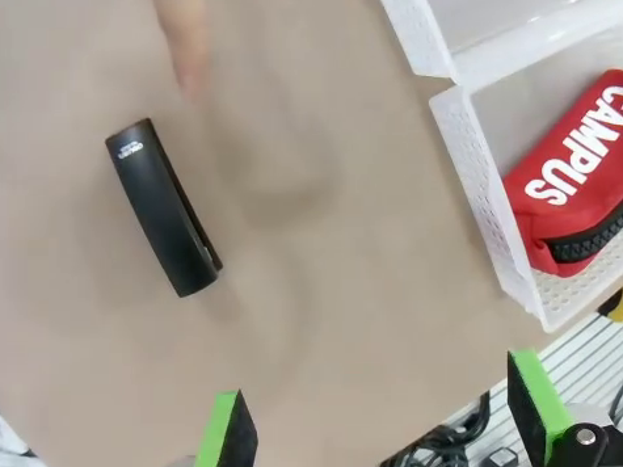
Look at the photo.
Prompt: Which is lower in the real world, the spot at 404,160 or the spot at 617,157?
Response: The spot at 404,160.

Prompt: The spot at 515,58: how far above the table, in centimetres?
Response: 6.9 centimeters.

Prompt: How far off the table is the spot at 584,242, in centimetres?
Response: 9.5 centimeters.

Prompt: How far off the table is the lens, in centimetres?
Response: 33.8 centimeters.

